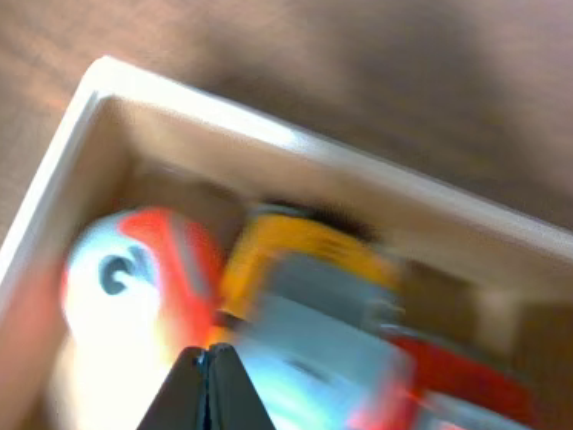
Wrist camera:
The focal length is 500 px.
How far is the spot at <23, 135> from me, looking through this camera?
21.7 cm

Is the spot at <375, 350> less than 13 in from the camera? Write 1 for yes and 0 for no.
1

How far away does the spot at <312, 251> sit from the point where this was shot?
17.8 cm

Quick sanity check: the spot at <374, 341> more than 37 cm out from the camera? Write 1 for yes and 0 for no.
0

